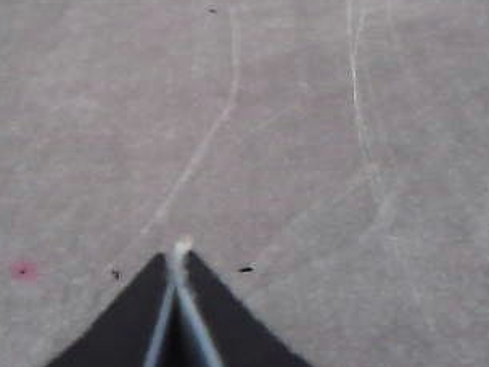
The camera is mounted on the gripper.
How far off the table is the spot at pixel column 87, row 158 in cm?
Measured up from the table, the spot at pixel column 87, row 158 is at 0.0 cm.

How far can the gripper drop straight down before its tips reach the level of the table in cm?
The tool tip's height over the table is 11.5 cm.

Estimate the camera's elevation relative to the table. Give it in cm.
The lens's height over the table is 21.2 cm.

